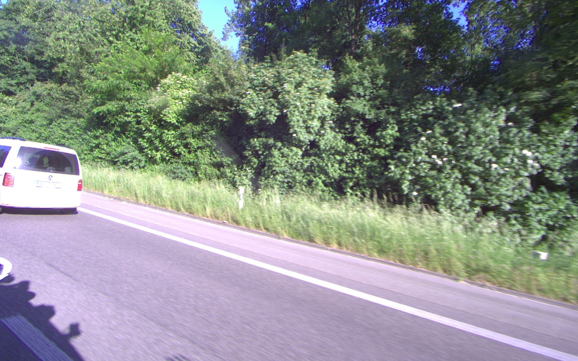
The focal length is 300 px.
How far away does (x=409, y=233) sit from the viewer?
847 centimetres

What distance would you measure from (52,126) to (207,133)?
2007cm

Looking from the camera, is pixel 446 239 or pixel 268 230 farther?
pixel 268 230

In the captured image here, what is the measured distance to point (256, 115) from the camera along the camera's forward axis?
1298 centimetres

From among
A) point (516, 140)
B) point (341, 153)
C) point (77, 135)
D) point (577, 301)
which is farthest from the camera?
point (77, 135)

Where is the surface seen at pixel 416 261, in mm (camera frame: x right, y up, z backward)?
(3095, -1734, -7307)

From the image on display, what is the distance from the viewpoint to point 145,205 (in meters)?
12.7

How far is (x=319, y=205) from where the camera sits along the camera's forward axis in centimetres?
1019

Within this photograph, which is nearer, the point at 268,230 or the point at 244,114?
the point at 268,230

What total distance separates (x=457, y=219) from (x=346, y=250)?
378cm

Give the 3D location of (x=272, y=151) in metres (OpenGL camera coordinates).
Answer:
(-0.79, 1.59, -13.26)

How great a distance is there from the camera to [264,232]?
9.47 meters

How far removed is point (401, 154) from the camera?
996 cm

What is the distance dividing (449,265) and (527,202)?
3750 millimetres

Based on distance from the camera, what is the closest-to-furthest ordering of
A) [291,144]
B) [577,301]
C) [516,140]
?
[577,301]
[516,140]
[291,144]

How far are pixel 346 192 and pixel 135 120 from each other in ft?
46.7

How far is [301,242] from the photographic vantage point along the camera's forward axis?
28.6ft

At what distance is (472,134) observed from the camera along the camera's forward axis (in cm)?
915

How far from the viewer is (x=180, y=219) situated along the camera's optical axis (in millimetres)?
10324

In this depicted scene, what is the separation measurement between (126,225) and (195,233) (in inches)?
71.5

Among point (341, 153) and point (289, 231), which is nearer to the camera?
point (289, 231)

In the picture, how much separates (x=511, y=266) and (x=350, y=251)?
3.59m

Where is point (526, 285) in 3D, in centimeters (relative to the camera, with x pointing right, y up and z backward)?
(492, -194, -618)
